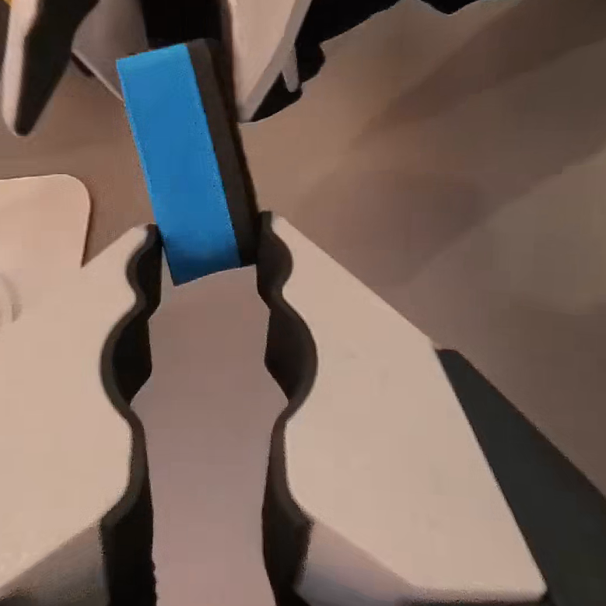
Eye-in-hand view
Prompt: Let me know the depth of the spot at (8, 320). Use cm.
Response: About 38.3 cm.

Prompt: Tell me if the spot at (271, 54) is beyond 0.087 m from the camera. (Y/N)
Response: Y.

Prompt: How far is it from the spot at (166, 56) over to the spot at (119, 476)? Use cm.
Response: About 8.8 cm.

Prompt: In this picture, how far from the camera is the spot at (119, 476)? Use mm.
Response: About 72 mm.

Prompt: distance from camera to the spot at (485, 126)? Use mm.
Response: About 375 mm.

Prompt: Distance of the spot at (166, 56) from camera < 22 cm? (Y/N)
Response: Y.

